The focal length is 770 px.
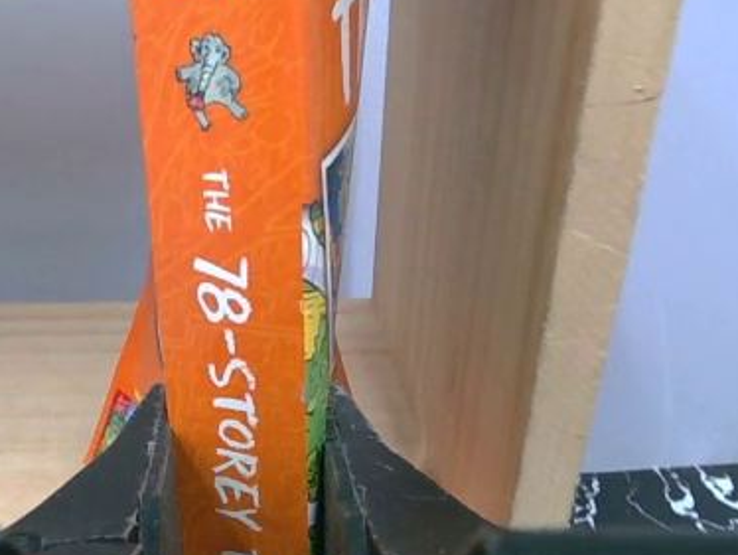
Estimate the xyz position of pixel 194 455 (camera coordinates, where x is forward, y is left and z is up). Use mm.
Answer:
(107, 25, -25)

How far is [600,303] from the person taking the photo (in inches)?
6.72

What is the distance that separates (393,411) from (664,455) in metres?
0.415

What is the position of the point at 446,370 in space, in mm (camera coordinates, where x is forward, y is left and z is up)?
(237, -23, -28)

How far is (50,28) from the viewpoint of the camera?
39.6cm

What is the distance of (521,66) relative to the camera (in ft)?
0.585

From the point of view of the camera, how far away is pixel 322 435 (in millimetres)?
113

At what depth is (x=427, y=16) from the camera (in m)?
0.256

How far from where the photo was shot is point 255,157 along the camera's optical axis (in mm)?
91

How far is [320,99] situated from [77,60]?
0.360 meters

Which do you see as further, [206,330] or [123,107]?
[123,107]

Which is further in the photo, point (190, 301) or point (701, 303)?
point (701, 303)

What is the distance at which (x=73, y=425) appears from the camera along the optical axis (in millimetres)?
266

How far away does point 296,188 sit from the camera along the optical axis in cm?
9.3

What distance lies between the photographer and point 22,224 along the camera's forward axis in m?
0.439

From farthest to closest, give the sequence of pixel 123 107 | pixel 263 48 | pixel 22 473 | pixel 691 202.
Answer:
1. pixel 691 202
2. pixel 123 107
3. pixel 22 473
4. pixel 263 48

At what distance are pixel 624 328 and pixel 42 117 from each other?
1.341ft

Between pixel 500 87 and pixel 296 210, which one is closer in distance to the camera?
pixel 296 210

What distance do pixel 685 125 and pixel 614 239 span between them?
37.9 centimetres

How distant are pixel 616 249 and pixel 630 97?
0.031 meters

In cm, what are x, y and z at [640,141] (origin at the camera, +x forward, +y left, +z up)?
(15.5, -5.2, 2.6)

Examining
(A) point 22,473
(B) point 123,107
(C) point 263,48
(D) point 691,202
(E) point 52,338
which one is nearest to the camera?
(C) point 263,48
